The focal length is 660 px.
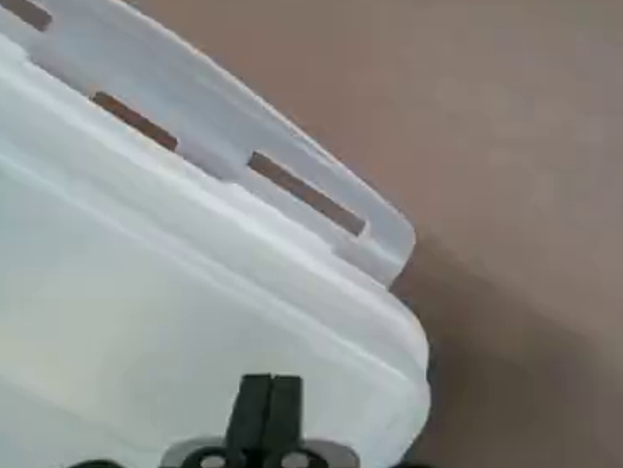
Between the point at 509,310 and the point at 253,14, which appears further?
the point at 509,310

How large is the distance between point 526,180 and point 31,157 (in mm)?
227

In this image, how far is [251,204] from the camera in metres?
0.18

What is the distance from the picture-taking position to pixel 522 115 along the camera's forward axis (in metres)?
0.30

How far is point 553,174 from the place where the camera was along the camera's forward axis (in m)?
0.31

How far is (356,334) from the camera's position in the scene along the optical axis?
0.25m

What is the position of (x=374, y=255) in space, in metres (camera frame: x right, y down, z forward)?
(0.027, 0.009, 0.280)

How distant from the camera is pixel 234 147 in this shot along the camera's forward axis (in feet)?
0.55

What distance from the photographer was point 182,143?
0.16m

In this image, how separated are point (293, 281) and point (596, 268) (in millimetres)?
179

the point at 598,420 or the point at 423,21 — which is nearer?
the point at 423,21

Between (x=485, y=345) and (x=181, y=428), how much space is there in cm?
15.3

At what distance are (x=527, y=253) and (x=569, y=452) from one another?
12.0 cm

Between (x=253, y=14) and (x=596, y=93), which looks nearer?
(x=253, y=14)

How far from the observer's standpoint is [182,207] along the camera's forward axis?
0.16 metres

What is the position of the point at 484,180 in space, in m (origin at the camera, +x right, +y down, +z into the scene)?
(0.080, -0.025, 0.302)

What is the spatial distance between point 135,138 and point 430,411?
232 mm

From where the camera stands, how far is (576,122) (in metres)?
0.30

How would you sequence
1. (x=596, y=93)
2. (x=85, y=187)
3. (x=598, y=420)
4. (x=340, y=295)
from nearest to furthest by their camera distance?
(x=85, y=187), (x=340, y=295), (x=596, y=93), (x=598, y=420)

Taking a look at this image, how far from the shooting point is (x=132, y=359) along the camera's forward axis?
0.25 m

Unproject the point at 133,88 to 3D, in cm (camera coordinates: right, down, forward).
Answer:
(-4.4, -3.6, 15.9)

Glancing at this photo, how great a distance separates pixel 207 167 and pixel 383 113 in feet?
0.45

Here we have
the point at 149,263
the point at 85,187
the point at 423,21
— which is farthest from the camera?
the point at 423,21
